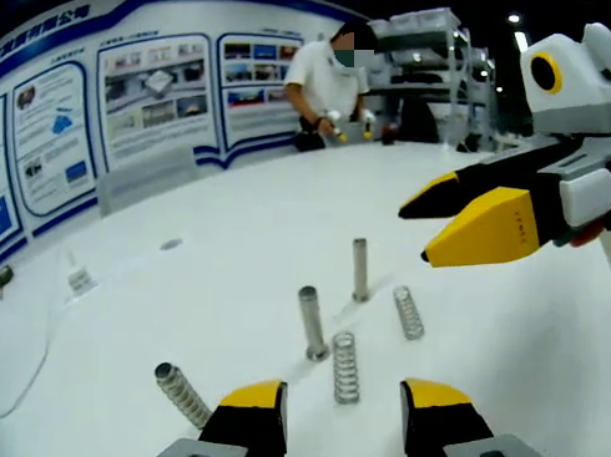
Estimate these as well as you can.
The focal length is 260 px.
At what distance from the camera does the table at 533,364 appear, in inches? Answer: 4.7 inches.
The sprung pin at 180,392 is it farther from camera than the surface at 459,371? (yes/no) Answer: No.
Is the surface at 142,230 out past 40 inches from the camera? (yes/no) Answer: No.
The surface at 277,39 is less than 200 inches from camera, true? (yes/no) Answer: Yes.
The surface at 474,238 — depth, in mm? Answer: 84 millimeters.
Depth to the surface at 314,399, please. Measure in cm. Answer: 14.1 centimeters.
